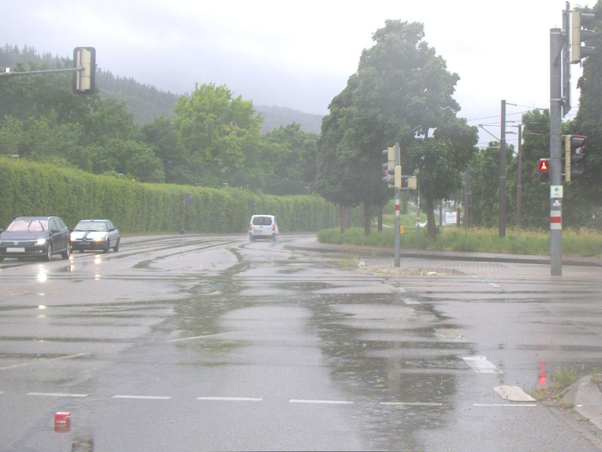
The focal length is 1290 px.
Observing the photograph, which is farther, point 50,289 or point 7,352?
point 50,289

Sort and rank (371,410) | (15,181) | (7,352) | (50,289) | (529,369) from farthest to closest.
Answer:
(15,181) → (50,289) → (7,352) → (529,369) → (371,410)

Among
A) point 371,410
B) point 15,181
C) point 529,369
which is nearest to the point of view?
point 371,410

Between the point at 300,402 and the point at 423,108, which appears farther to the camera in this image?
the point at 423,108

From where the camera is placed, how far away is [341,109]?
6459cm

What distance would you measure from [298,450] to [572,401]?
3017mm

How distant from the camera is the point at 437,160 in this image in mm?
52739

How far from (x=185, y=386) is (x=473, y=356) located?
361 centimetres

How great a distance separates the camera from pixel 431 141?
172 ft

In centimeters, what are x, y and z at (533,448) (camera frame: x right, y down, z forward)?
(147, 139, 815)

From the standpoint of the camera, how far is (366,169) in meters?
54.4

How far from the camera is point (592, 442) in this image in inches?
332

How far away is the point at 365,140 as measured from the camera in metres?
52.8

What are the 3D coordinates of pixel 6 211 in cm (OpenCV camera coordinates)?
(-1279, -64, 5615)

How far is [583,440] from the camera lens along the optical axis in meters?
8.46

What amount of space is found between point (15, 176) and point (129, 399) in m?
48.4

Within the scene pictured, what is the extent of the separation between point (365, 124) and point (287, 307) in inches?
1315

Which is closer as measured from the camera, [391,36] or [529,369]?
[529,369]

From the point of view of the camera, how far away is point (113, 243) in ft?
171

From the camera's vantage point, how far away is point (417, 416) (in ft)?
30.9

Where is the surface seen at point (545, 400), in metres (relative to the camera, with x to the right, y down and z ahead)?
(1.94, 1.38, 10.23)

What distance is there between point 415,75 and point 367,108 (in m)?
2.38

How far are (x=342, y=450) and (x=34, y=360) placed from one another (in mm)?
5565
